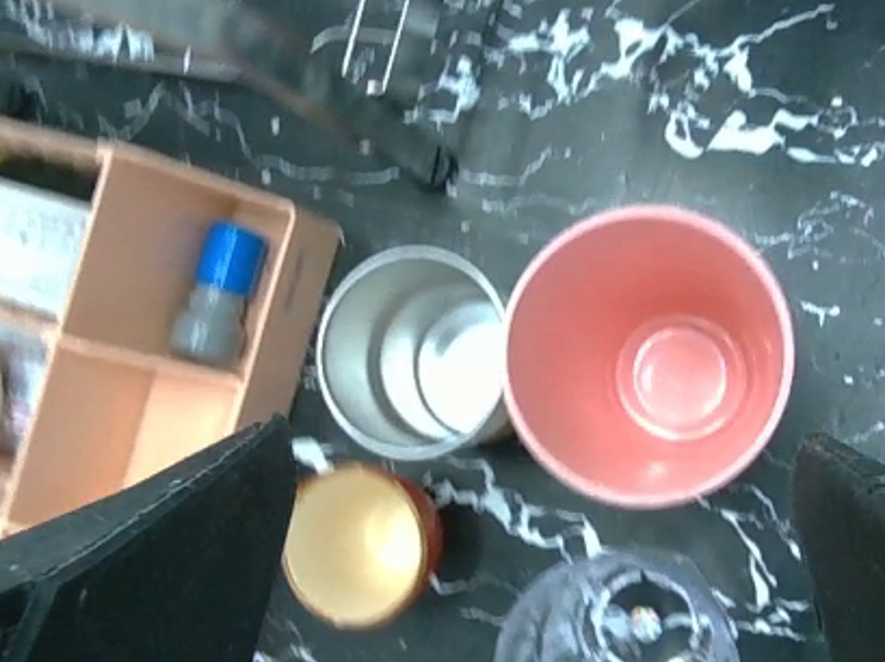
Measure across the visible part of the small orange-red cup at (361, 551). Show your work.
True size ≈ 6.5 cm
Edges: (344, 627), (381, 469)
Size in pixels = √((381 - 344)² + (627 - 469)²) = 162 px
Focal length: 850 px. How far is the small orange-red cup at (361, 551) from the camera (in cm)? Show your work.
Distance = focal length · true size / size in pixels = 850 · 6.5 / 162 = 34.1 cm
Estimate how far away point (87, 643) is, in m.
0.09
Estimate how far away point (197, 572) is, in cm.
11.1
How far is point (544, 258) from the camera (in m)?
0.26
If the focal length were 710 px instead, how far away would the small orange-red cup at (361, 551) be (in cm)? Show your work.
Distance = focal length · true size / size in pixels = 710 · 6.5 / 162 = 28.5 cm
